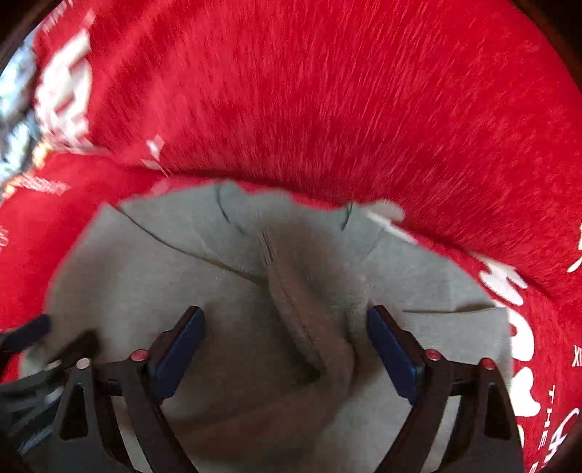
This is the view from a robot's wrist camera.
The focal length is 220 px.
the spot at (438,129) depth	10.7 centimetres
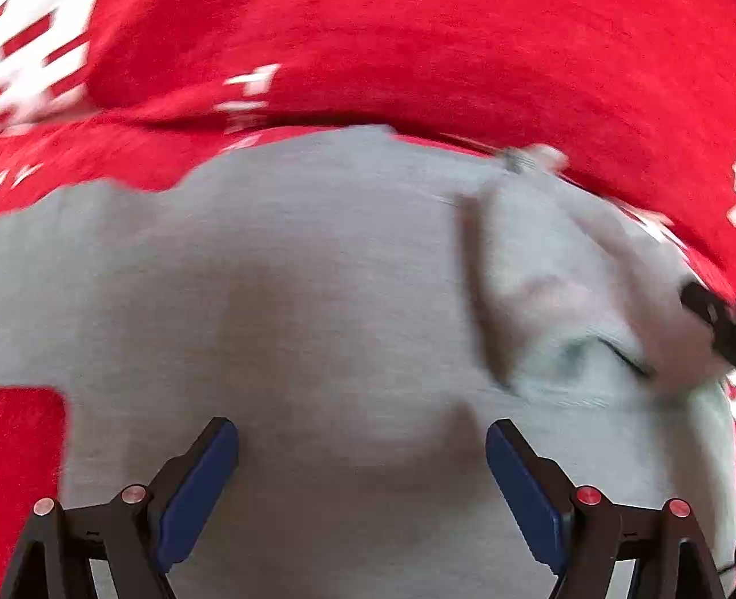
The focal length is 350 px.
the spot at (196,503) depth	6.8 centimetres
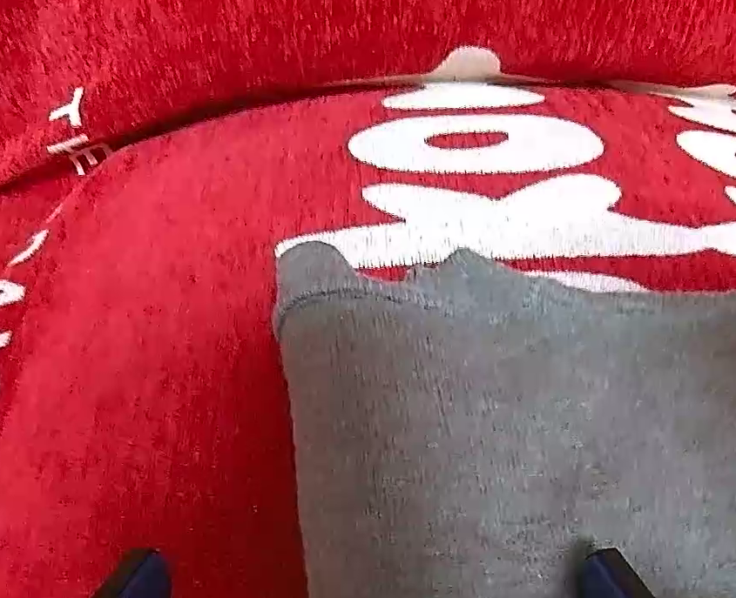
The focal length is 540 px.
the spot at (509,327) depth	15.2 centimetres
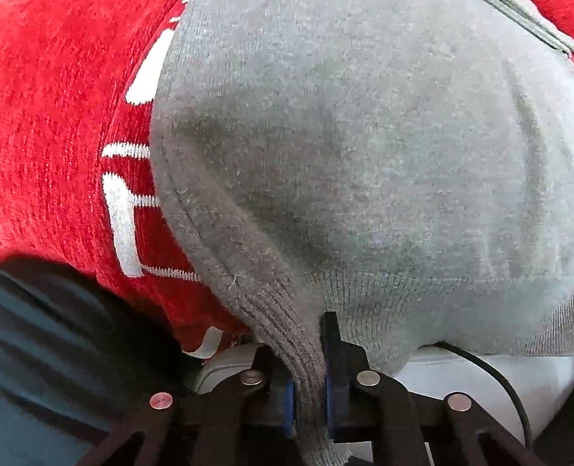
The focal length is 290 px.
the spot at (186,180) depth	10.2 centimetres
